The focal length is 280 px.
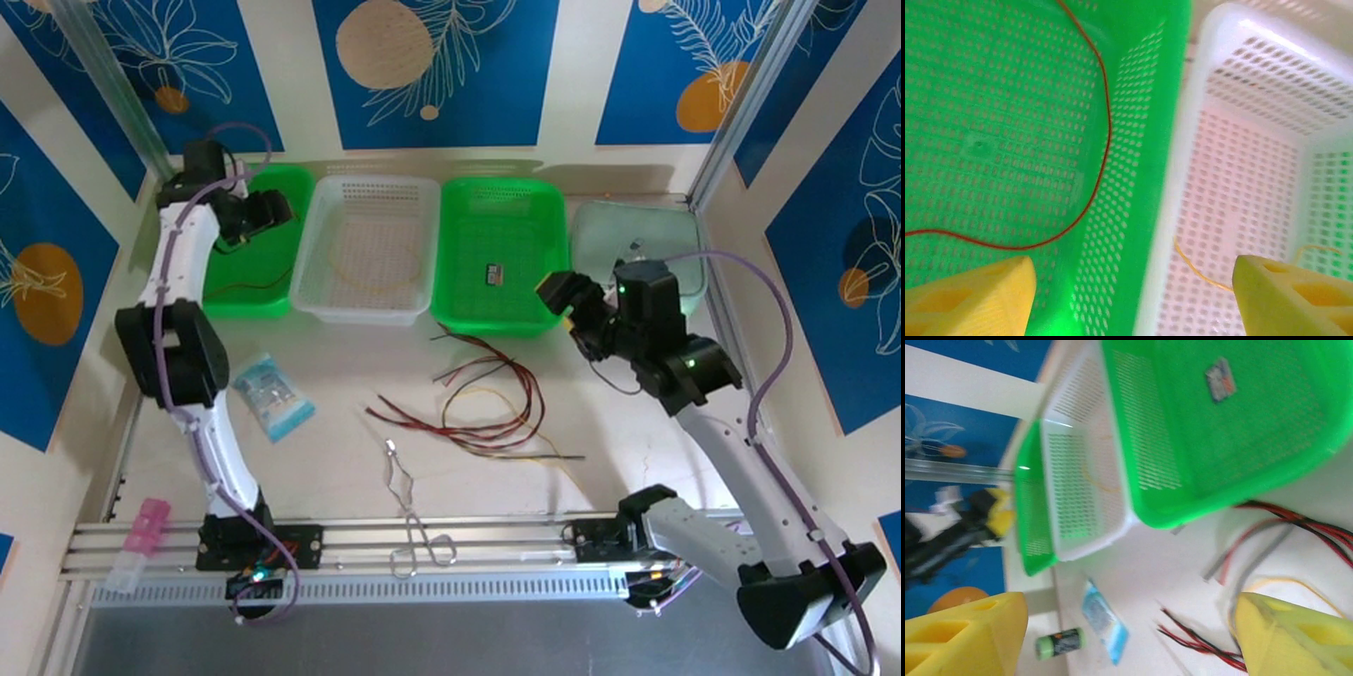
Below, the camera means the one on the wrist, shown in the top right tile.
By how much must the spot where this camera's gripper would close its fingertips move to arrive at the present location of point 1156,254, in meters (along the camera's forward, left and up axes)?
(0.076, -0.015, -0.019)

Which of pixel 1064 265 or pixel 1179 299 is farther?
pixel 1179 299

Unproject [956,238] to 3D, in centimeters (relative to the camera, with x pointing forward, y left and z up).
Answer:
(22.2, 14.1, -5.8)

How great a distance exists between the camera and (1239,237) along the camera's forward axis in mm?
308

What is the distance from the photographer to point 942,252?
8.57 inches

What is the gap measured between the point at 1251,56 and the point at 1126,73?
11.6 centimetres

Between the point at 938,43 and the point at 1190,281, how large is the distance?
321mm

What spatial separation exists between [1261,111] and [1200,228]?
0.505 ft

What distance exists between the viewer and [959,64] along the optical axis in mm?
234

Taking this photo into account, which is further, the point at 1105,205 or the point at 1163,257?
the point at 1105,205

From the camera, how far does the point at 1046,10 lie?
10.20 inches

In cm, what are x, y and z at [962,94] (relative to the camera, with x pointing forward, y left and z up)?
(23.3, 14.3, 6.2)

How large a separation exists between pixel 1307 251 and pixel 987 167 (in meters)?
0.36

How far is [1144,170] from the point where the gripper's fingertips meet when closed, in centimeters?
10.2

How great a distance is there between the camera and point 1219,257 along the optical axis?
297 millimetres

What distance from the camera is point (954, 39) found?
234 mm

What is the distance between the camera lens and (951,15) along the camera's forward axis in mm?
235

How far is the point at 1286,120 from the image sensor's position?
0.33m

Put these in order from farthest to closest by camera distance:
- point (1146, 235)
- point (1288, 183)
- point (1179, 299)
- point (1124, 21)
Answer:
1. point (1288, 183)
2. point (1179, 299)
3. point (1124, 21)
4. point (1146, 235)

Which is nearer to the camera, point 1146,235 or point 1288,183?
point 1146,235

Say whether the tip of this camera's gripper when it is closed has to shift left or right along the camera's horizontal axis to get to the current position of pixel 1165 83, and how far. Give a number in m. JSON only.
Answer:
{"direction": "right", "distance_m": 0.025}

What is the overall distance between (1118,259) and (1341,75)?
0.863ft

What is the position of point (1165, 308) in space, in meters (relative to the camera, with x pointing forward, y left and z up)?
(0.271, -0.035, -0.139)

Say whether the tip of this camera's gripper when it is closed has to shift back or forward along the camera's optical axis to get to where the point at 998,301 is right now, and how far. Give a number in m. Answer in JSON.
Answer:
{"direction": "back", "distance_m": 0.022}

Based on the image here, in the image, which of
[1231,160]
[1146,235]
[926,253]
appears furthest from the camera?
[1231,160]

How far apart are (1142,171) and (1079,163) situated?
3.52 inches

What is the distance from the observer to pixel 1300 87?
0.28m
